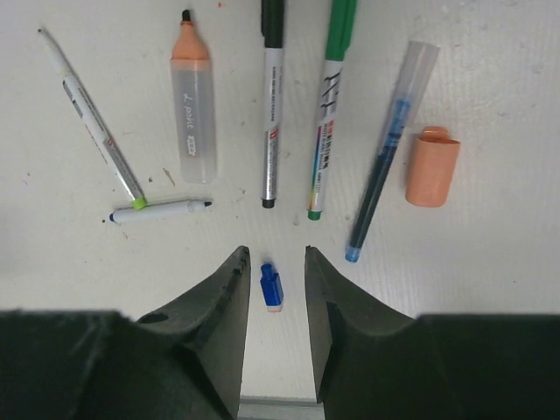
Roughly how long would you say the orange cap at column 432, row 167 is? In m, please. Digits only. 0.047
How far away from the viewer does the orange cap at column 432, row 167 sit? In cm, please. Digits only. 19.1
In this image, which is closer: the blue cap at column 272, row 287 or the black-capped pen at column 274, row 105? black-capped pen
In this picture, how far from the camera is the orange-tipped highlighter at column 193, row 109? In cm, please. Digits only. 21.0
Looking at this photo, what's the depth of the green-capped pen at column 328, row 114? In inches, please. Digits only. 7.8
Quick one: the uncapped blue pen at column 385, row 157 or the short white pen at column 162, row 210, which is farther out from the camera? short white pen
